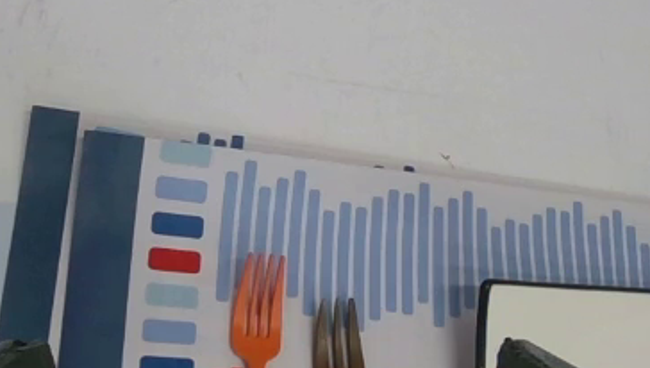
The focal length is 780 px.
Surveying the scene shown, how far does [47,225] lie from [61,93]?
67mm

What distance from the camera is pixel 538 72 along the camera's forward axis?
1.517 ft

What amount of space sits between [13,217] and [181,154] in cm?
8.3

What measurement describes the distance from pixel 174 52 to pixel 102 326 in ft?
0.472

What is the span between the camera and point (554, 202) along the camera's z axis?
429 millimetres

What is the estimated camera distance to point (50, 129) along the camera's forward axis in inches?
14.04

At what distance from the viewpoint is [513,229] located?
414 mm

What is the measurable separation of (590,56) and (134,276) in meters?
0.303

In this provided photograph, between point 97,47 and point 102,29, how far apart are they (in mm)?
11

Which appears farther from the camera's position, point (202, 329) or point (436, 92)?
point (436, 92)

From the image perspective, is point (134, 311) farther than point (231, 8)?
No

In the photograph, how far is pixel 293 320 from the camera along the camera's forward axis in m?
0.357

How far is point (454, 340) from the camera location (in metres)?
0.376

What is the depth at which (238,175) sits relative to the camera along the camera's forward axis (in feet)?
1.231

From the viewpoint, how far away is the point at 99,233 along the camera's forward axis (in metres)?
0.343

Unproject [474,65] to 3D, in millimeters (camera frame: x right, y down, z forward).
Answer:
(83, -65, 449)

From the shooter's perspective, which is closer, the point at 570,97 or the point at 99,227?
the point at 99,227

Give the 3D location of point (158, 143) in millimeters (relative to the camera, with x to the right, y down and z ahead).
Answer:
(-80, -19, 369)

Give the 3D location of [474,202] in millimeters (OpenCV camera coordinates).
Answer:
(77, 11, 412)

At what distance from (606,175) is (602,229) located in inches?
1.32

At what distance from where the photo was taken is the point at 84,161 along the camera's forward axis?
0.355 m

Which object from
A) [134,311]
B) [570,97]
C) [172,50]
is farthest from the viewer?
[570,97]

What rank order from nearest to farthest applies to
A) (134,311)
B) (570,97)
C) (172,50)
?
(134,311) < (172,50) < (570,97)
